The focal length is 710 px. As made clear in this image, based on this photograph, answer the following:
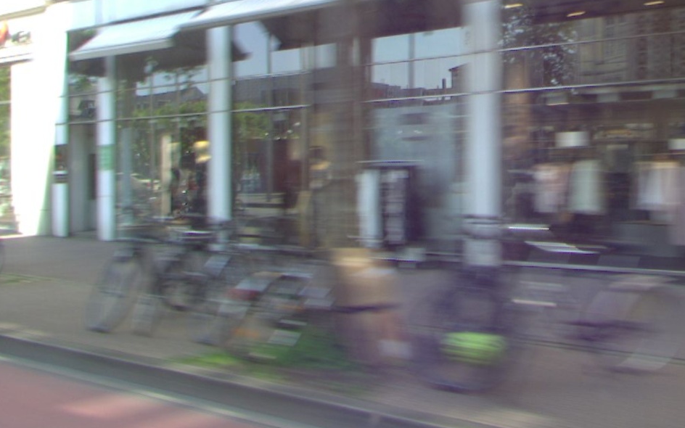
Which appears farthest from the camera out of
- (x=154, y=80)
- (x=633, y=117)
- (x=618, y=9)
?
(x=633, y=117)

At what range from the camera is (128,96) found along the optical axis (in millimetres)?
16178

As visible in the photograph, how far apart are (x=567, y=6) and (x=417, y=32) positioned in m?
2.85

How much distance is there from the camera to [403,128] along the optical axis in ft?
36.9

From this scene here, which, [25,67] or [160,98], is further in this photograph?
[25,67]

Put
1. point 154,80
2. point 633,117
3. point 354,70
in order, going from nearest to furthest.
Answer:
point 354,70 → point 154,80 → point 633,117

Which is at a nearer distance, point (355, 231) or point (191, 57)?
point (355, 231)

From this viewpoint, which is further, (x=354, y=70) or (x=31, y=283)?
(x=31, y=283)

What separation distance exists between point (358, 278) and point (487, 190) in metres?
5.10

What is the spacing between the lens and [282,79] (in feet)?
43.7

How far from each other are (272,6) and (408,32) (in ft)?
7.20

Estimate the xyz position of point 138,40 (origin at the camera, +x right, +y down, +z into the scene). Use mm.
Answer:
(-3758, -3168, 14216)

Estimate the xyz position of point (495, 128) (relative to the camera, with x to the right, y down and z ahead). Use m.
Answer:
(2.21, -1.18, 10.05)

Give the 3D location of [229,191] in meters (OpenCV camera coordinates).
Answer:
(-2.01, -0.42, 13.80)

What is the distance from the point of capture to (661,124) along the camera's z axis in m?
17.2

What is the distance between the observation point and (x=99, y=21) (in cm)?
1627

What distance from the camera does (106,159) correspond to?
16236 millimetres

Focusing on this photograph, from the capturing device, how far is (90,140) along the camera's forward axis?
57.4 feet

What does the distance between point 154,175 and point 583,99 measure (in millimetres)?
10294

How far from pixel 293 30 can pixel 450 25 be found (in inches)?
140

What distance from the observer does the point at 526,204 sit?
1018 centimetres

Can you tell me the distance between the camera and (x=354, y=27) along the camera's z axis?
5.75 m

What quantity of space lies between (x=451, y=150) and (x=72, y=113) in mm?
10004
